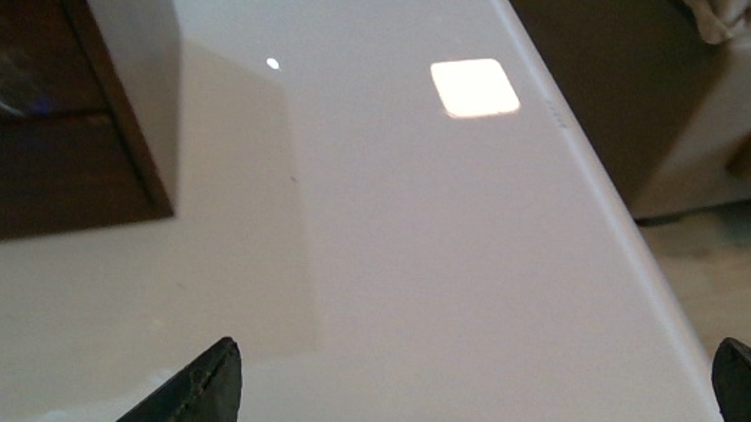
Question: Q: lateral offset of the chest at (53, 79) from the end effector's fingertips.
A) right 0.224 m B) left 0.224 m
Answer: B) left 0.224 m

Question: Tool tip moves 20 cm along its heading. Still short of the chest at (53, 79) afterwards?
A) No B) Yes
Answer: B) Yes

